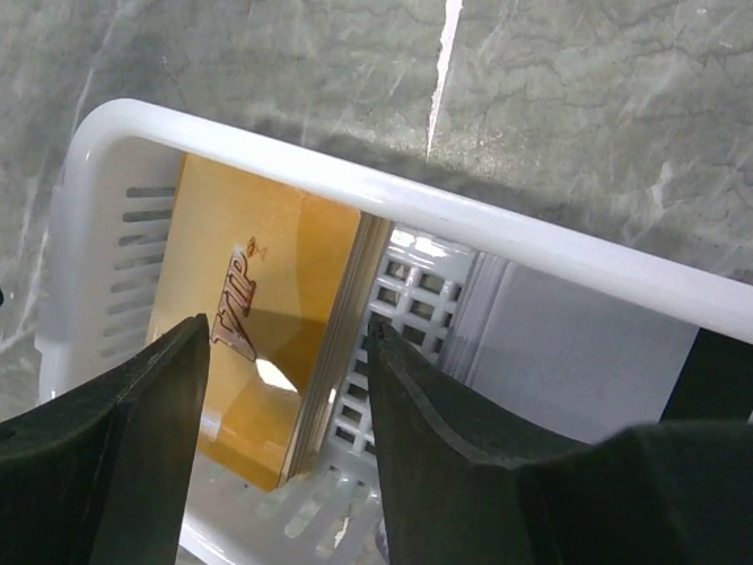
| lateral gap to the white basket at (293, 531) (centimeters; use signs: + is left) | -0.3 |
